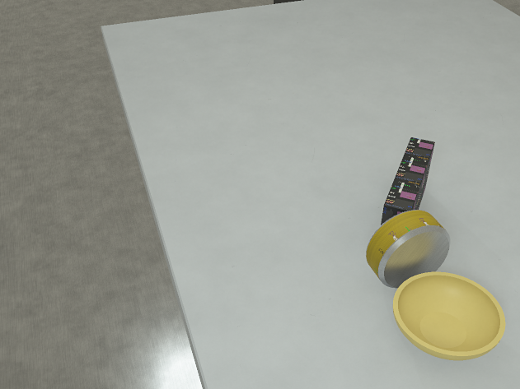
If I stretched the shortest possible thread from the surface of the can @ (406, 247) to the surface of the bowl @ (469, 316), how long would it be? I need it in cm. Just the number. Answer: 0.8
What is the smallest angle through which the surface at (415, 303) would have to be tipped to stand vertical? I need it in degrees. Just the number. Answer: 53
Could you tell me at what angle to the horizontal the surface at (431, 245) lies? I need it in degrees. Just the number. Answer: 90
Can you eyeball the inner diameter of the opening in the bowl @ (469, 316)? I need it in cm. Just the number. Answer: 9.6
